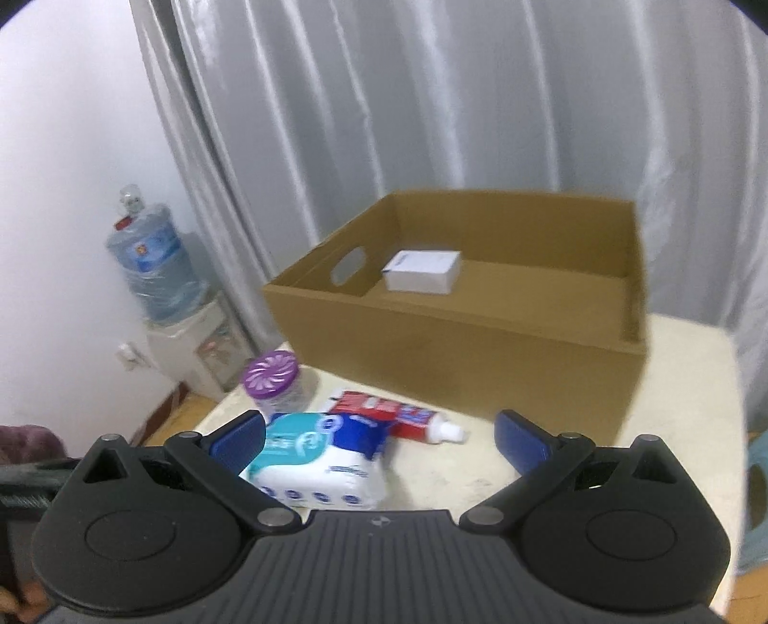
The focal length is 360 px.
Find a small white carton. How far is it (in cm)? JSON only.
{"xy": [422, 270], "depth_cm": 46.5}
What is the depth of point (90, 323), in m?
0.955
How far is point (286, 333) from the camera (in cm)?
38.7
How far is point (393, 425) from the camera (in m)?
0.311
